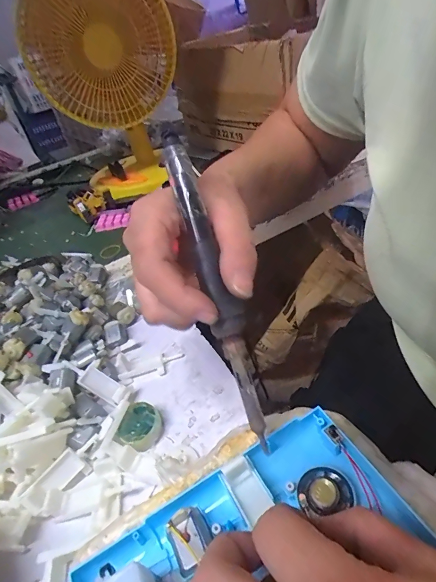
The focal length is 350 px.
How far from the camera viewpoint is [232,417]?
27.1cm

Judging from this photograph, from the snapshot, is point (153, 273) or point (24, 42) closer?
point (153, 273)

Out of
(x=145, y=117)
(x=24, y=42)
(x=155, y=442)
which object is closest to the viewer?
(x=155, y=442)

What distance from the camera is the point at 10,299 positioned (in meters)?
0.368

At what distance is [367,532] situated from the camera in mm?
151

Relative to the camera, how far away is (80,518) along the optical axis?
0.235 meters

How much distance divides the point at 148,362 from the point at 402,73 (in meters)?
0.286

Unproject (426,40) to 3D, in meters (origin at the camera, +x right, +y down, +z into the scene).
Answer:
(0.110, -0.132, 0.185)

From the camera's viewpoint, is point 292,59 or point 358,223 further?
point 358,223

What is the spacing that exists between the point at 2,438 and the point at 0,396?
44 millimetres

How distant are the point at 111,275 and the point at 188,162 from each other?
24.9 cm

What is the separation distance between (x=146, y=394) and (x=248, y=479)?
0.134 meters

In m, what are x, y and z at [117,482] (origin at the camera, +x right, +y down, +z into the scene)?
(-0.072, 0.136, 0.249)

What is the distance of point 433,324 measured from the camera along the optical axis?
207mm

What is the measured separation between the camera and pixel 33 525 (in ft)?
0.776

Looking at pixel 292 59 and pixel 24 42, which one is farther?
pixel 292 59

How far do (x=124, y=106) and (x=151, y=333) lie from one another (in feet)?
1.261

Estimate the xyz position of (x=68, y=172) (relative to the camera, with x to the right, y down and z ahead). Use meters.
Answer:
(-0.342, -0.272, 0.798)

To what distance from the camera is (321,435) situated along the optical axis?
21.3 centimetres

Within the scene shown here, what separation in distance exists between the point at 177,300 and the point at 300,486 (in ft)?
0.408

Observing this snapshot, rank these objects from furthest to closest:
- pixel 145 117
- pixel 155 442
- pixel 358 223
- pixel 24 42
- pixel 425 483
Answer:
pixel 358 223 → pixel 145 117 → pixel 24 42 → pixel 155 442 → pixel 425 483

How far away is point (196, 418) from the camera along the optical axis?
10.88 inches

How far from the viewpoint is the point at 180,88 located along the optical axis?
26.56 inches
